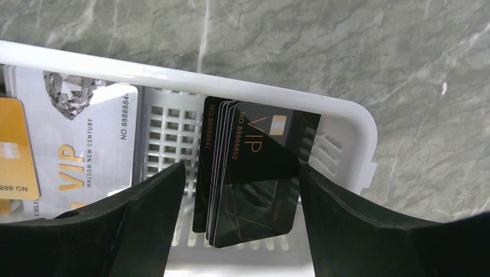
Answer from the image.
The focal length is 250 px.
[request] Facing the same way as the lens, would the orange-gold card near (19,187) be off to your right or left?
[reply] Left.
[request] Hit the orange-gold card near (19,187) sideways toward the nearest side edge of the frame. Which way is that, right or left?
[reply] Left.
